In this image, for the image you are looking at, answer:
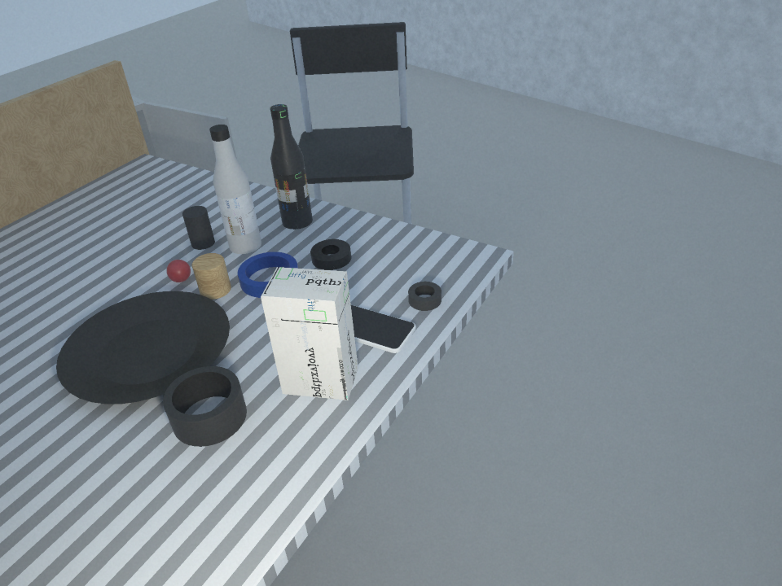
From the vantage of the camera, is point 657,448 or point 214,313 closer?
point 214,313

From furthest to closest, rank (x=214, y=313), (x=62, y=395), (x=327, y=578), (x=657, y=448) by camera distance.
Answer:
(x=657, y=448) → (x=327, y=578) → (x=214, y=313) → (x=62, y=395)

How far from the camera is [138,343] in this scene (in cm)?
98.1

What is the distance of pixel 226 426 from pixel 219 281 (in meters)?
0.310

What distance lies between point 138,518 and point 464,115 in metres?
3.369

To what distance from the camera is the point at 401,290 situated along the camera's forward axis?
105.7 centimetres

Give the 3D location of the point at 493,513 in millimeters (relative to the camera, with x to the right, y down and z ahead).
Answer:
(266, 574, 1663)

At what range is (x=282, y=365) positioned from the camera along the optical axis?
848 mm

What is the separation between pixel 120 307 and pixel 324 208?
0.441 meters

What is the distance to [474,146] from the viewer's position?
3.410m

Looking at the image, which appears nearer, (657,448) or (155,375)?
(155,375)

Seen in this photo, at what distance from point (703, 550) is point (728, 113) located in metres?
2.367

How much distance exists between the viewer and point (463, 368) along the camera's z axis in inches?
82.33

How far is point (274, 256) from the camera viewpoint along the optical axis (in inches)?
44.01

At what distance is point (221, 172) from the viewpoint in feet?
3.546

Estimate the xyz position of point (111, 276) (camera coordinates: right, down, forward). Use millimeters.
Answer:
(-498, -30, 1137)

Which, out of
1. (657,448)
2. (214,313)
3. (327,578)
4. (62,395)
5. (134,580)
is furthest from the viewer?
(657,448)

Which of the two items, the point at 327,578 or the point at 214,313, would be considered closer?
the point at 214,313

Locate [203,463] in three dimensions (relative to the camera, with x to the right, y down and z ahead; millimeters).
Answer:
(-235, 213, 798)

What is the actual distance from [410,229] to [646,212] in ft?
6.331

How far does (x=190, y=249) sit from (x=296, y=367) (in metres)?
0.463

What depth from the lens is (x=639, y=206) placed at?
2.838 meters

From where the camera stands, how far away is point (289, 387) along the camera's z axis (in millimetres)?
874
